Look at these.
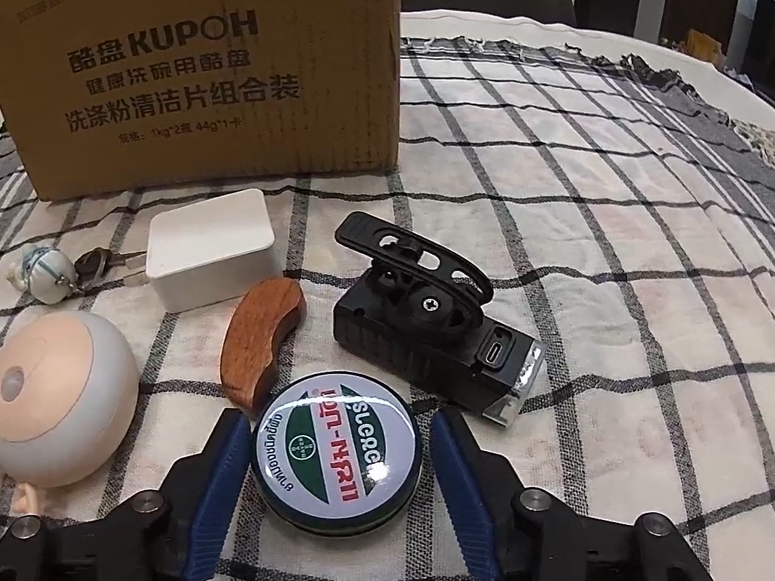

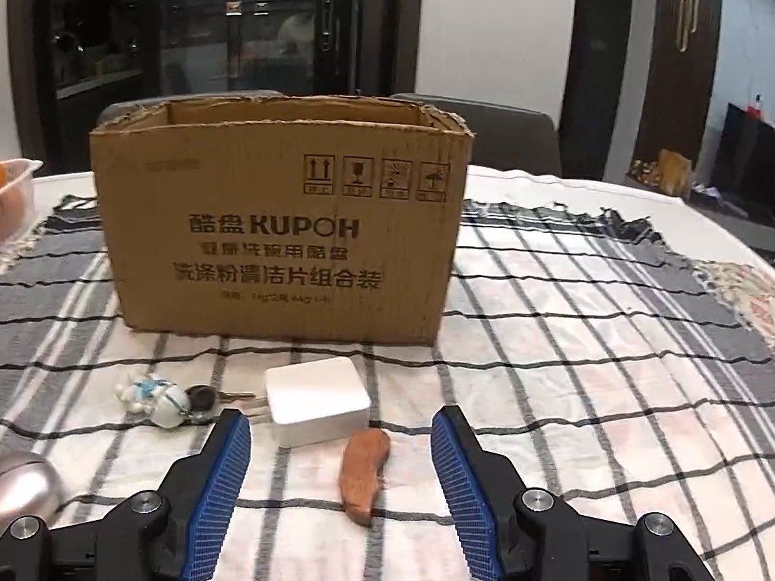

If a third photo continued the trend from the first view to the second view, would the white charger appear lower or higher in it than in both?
lower
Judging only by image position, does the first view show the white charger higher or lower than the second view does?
higher
